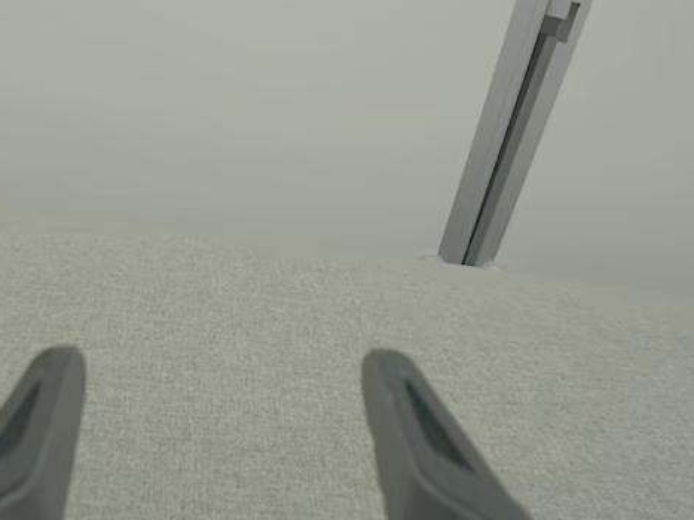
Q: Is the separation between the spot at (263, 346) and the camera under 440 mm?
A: Yep.
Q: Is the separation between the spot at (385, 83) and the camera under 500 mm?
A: Nope.
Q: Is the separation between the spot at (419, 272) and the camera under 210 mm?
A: Nope.
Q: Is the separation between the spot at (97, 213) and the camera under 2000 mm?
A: Yep.
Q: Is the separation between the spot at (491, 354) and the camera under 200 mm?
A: Nope.
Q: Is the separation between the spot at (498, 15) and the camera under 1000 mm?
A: Yep.
